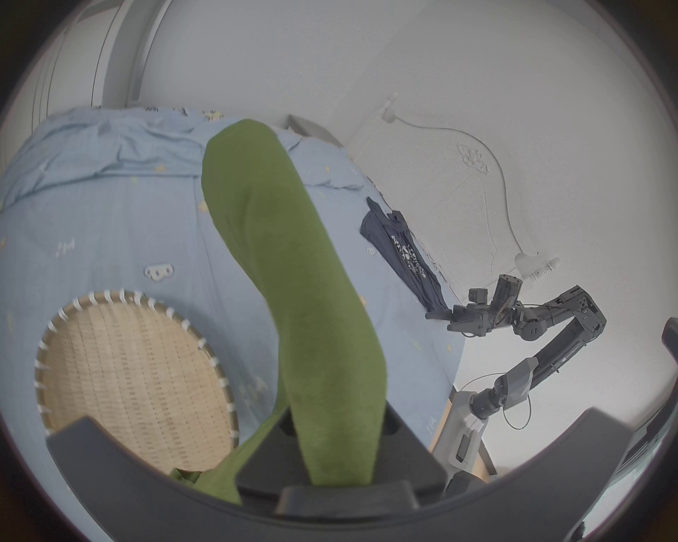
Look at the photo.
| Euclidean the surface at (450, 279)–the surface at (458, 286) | 64 millimeters |
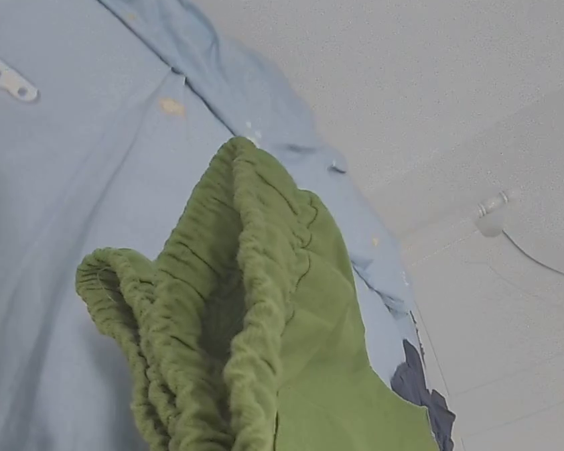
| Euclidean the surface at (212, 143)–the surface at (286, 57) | 1232 millimeters |
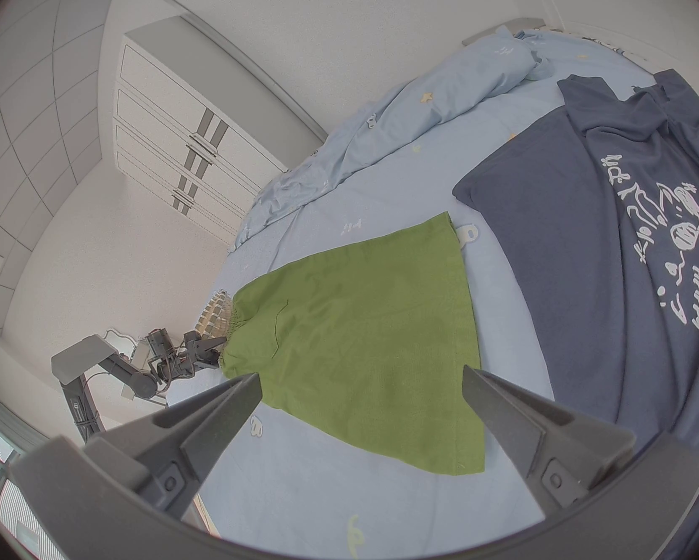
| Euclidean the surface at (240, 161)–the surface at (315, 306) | 1434 millimeters |
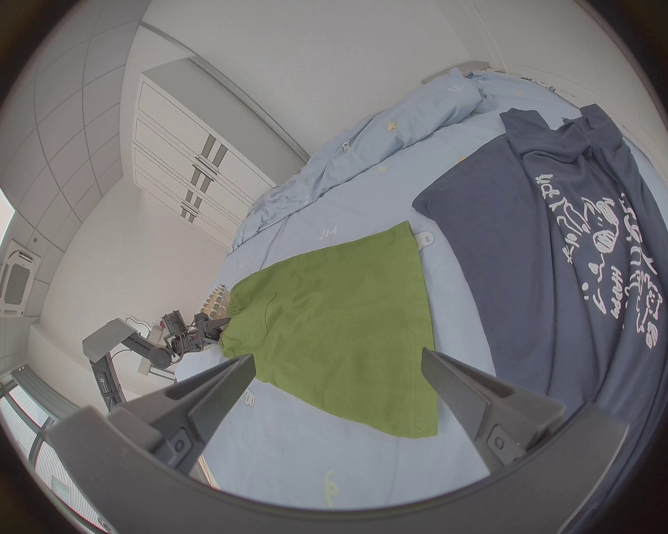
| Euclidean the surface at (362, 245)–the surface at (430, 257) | 114 millimeters |
